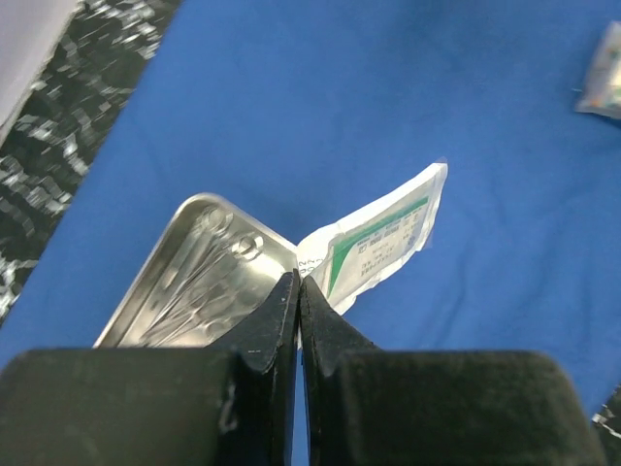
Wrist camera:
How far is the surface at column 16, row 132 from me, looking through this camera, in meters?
0.433
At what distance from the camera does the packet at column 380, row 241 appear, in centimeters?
18.6
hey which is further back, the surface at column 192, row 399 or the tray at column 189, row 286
tray at column 189, row 286
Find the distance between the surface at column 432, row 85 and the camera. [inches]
15.5
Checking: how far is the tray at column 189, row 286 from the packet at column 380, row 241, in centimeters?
28.3
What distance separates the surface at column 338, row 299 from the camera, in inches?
7.0
